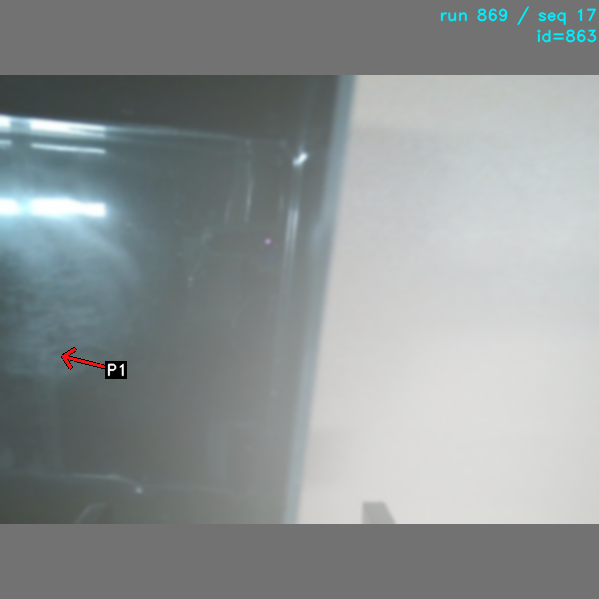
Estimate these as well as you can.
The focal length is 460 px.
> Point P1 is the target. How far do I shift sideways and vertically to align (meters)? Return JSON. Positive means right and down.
{"right_m": -0.080, "down_m": -0.050}
